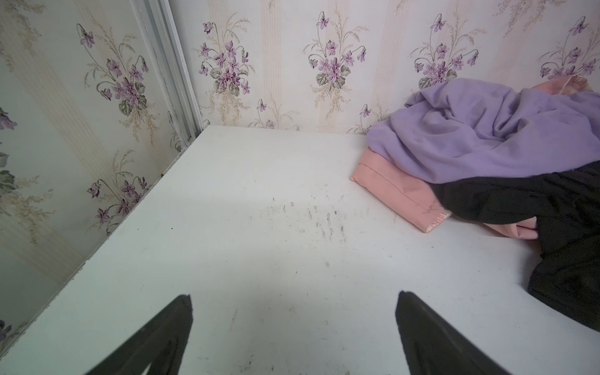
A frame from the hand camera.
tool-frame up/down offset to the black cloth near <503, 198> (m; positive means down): +0.034
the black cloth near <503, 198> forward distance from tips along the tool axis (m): 0.146
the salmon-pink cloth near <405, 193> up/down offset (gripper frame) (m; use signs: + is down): +0.056
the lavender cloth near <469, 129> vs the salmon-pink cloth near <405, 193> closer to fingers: salmon-pink cloth
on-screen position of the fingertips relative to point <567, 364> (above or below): above
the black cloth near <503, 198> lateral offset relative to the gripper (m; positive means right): +0.242
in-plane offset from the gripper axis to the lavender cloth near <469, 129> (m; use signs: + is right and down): [+0.245, -0.021]
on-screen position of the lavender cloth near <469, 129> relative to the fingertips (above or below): above
